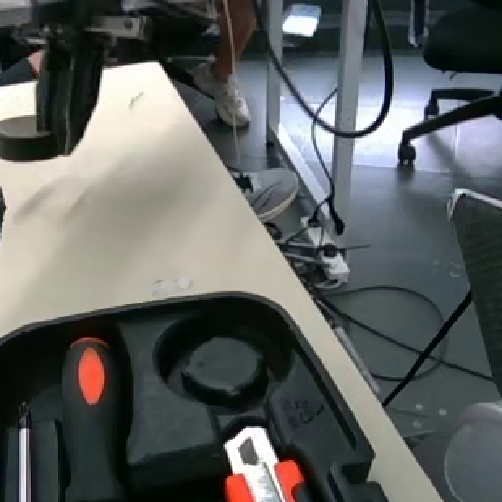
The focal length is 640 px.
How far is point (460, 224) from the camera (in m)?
0.10
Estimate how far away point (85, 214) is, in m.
0.47
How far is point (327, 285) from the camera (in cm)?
140.8
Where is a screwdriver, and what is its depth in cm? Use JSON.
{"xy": [91, 384], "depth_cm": 26.9}
